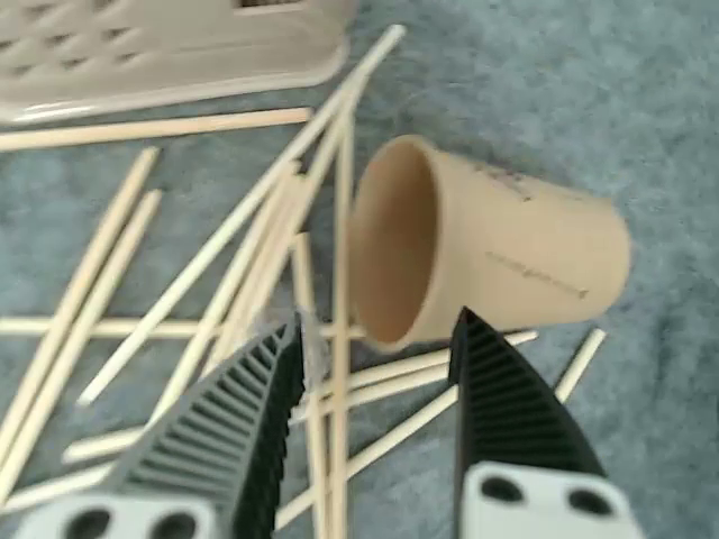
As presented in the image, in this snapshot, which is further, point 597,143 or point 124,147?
point 597,143

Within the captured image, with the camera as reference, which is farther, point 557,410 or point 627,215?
point 627,215

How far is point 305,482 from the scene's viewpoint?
0.195m

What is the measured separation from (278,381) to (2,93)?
0.151 metres

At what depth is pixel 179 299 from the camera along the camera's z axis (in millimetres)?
193

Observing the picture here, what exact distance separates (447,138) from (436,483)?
0.145 metres

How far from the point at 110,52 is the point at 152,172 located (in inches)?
1.84

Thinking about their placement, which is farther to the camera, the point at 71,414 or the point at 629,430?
the point at 629,430

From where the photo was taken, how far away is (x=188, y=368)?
189mm

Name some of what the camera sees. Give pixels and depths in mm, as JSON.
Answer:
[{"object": "tipped paper cup", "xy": [507, 263], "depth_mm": 162}]

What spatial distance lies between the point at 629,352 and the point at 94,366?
0.222 m

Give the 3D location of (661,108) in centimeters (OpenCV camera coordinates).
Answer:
(14.5, -7.8, 24.4)

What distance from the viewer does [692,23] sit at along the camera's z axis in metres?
0.254

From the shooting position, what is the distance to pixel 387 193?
209mm

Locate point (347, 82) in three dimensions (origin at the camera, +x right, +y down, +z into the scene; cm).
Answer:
(-0.4, -7.9, 21.3)

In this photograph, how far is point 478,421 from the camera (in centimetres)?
9.3

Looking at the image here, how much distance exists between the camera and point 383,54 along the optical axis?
0.218m

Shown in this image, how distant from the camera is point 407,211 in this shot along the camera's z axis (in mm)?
211
